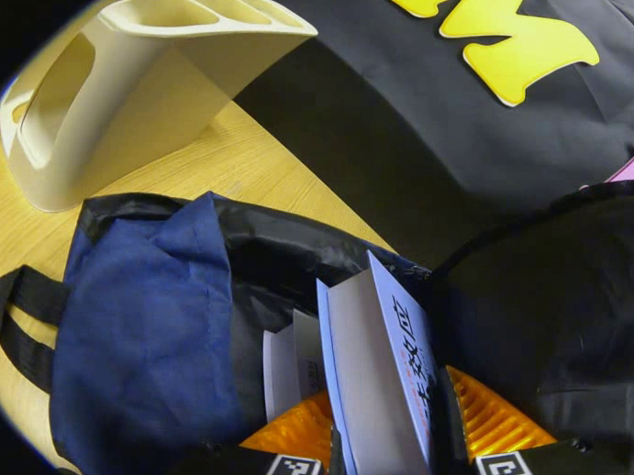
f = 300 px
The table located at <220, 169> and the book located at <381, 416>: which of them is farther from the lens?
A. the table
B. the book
A
